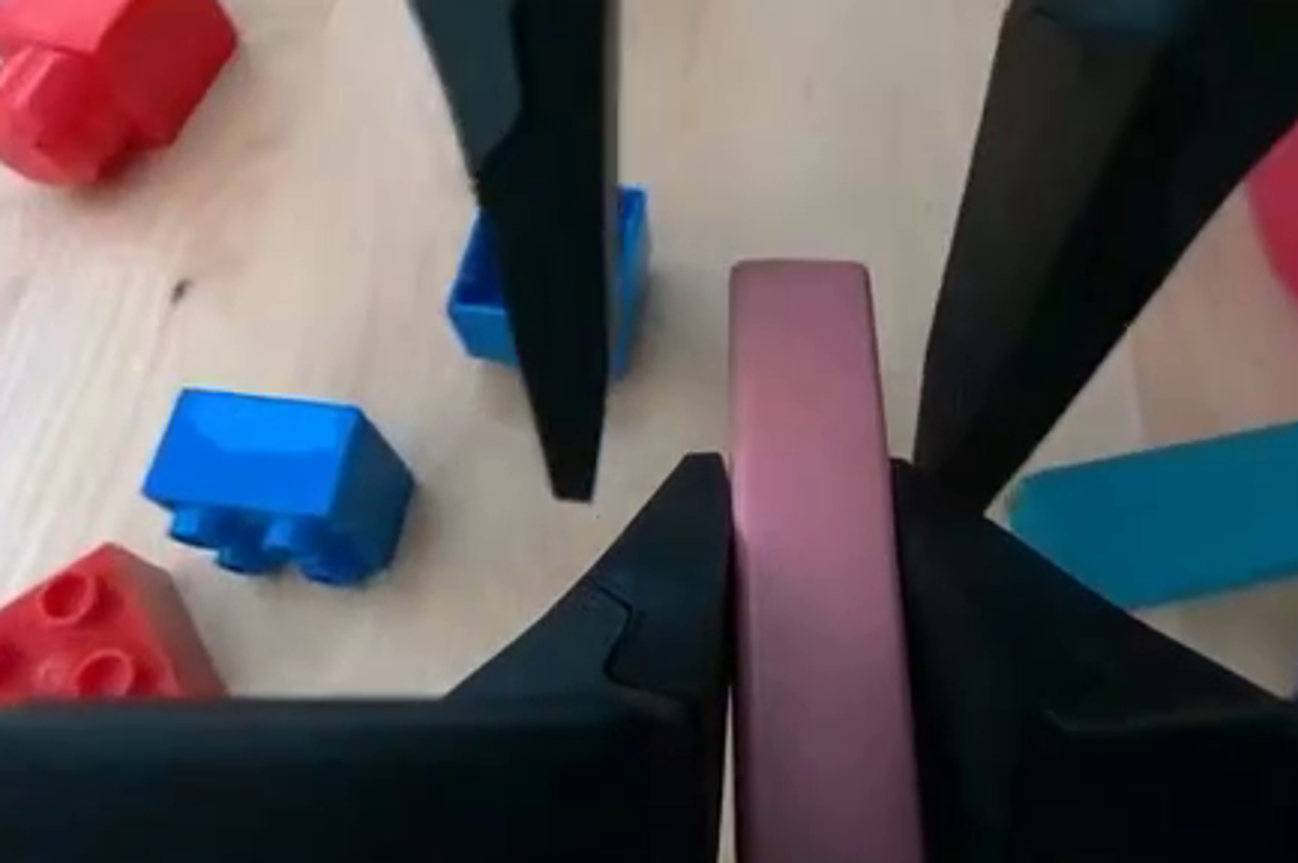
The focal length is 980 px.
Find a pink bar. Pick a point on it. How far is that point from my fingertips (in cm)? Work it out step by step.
Where the fingertips would meet: at (793, 518), depth: about 11.0 cm
Pink bar: at (825, 732), depth: about 7.5 cm
Ahead = object depth - fingertip depth = 7.5 - 11.0 = -3.5 cm
Right of the fingertips: about -0.1 cm
Down from the fingertips: about 1.0 cm
Straight-line distance = sqrt(ahead^2 + right^2 + down^2) = sqrt((-3.5)^2 + (-0.1)^2 + 1.0^2) = 3.6 cm
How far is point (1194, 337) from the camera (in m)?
0.194
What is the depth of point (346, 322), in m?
0.203
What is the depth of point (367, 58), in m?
0.240
